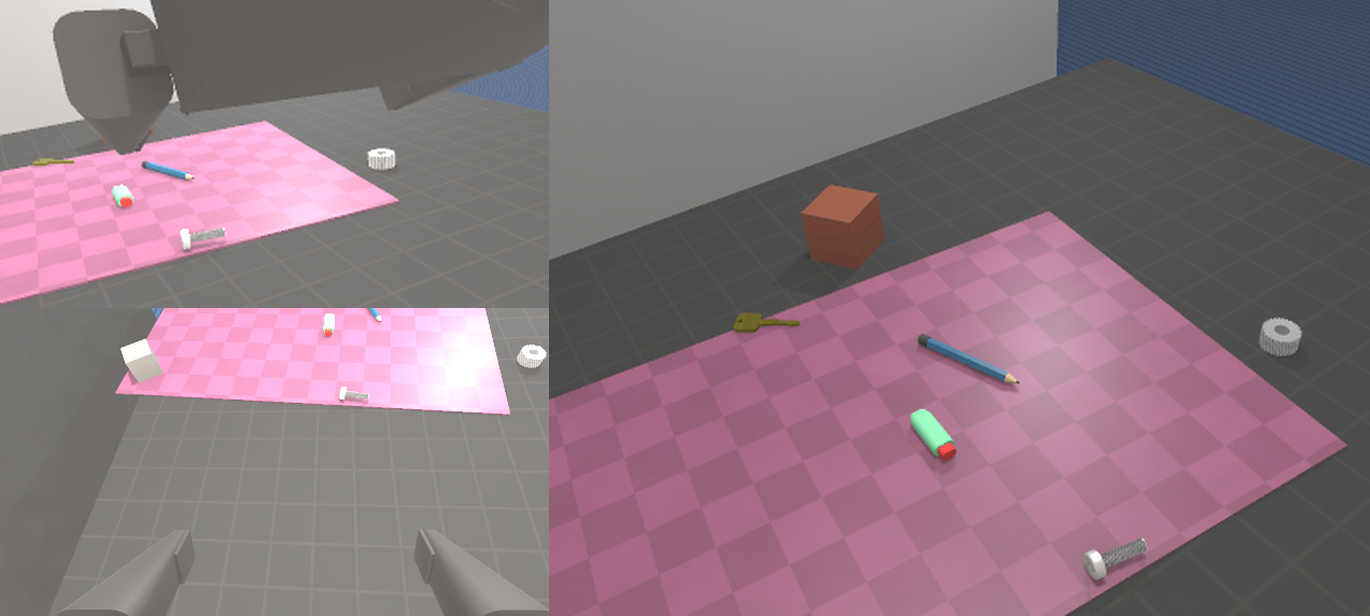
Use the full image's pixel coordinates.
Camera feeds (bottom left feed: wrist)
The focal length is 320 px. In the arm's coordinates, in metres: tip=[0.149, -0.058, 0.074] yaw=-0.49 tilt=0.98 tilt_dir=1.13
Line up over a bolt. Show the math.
Bolt: at (352, 394)
Where the gripper would land, going straight down: (317, 599)
Gap right in the picture ≈ 0.049 m
Gap up in the picture ≈ 0.227 m
Picture right, in the arm's axes = (cos(yaw), sin(yaw)) = (cos(-0.49), sin(-0.49)) = (0.882, -0.471)
Picture up, in the arm's axes = (-sin(yaw), cos(yaw)) = (0.471, 0.882)
Move = gap right · picture right + gap up · picture up = 0.049 · (0.882, -0.471) + 0.227 · (0.471, 0.882) = (0.150, 0.177) m
New position = tip + move = (0.149, -0.058) + (0.150, 0.177) = (0.299, 0.119) m
Distance to move = √(0.150² + 0.177²) = 0.232 m
Already lined up (within 0.02 m)? 0.232 ≥ 0.02, so no
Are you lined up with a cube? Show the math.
Cube: at (141, 361)
Where the gripper would land, going straight down: (317, 599)
Gap right in the picture ≈ -0.221 m
Gap up in the picture ≈ 0.288 m
Picture right, in the arm's axes = (cos(yaw), sin(yaw)) = (cos(-0.49), sin(-0.49)) = (0.882, -0.471)
Picture up, in the arm's axes = (-sin(yaw), cos(yaw)) = (0.471, 0.882)
Move = gap right · picture right + gap up · picture up = -0.221 · (0.882, -0.471) + 0.288 · (0.471, 0.882) = (-0.059, 0.358) m
New position = tip + move = (0.149, -0.058) + (-0.059, 0.358) = (0.090, 0.300) m
Distance to move = √((-0.059)² + 0.358²) = 0.363 m
Lined up (within 0.02 m)? 0.363 ≥ 0.02, so no
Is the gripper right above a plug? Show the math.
Plug: at (328, 324)
Where the gripper would land, going straight down: (317, 599)
Gap right in the picture ≈ 0.028 m
Gap up in the picture ≈ 0.360 m
Picture right, in the arm's axes = (cos(yaw), sin(yaw)) = (cos(-0.49), sin(-0.49)) = (0.882, -0.471)
Picture up, in the arm's axes = (-sin(yaw), cos(yaw)) = (0.471, 0.882)
Move = gap right · picture right + gap up · picture up = 0.028 · (0.882, -0.471) + 0.360 · (0.471, 0.882) = (0.194, 0.304) m
New position = tip + move = (0.149, -0.058) + (0.194, 0.304) = (0.343, 0.246) m
Distance to move = √(0.194² + 0.304²) = 0.361 m
Lined up (within 0.02 m)? 0.361 ≥ 0.02, so no
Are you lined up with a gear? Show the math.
Gear: at (531, 355)
Where the gripper would land, going straight down: (317, 599)
Gap right in the picture ≈ 0.269 m
Gap up in the picture ≈ 0.271 m
Picture right, in the arm's axes = (cos(yaw), sin(yaw)) = (cos(-0.49), sin(-0.49)) = (0.882, -0.471)
Picture up, in the arm's axes = (-sin(yaw), cos(yaw)) = (0.471, 0.882)
Move = gap right · picture right + gap up · picture up = 0.269 · (0.882, -0.471) + 0.271 · (0.471, 0.882) = (0.365, 0.112) m
New position = tip + move = (0.149, -0.058) + (0.365, 0.112) = (0.514, 0.054) m
Distance to move = √(0.365² + 0.112²) = 0.382 m
Lined up (within 0.02 m)? 0.382 ≥ 0.02, so no
